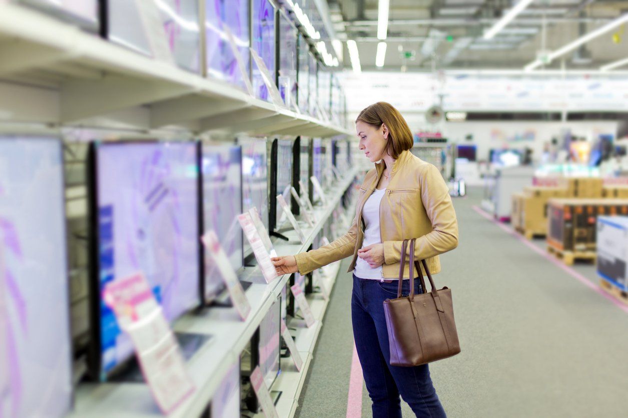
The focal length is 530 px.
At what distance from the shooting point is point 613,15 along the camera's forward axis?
1210 centimetres

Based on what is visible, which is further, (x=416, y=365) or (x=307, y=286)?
(x=307, y=286)

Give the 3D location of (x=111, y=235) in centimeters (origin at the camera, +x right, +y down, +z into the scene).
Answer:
(-36, 5, 94)

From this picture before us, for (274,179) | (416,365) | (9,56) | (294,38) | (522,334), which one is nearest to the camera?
(9,56)

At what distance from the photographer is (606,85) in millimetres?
16031

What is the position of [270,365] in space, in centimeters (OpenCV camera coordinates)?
(-21, 75, 257)

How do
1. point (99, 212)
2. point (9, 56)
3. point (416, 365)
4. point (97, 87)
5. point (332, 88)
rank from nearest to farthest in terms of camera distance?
point (9, 56) < point (99, 212) < point (97, 87) < point (416, 365) < point (332, 88)

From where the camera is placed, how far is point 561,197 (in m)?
8.12

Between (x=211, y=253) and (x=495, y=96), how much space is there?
1609cm

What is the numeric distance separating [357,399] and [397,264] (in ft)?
4.45

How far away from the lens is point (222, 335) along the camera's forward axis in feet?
4.26

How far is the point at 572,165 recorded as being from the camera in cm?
1142

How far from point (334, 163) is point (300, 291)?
362cm

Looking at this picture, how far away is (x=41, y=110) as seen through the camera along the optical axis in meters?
1.08

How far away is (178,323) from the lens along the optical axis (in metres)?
1.33

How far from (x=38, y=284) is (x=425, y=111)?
580 inches

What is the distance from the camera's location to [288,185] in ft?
10.9

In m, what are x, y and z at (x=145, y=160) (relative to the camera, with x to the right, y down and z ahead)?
(-0.34, -0.10, 1.07)

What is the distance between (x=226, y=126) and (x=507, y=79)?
15445mm

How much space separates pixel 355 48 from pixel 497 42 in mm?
5976

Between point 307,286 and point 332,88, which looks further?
point 332,88

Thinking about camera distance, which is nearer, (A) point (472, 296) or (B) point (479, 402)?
(B) point (479, 402)

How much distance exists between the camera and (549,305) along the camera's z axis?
4.84 meters
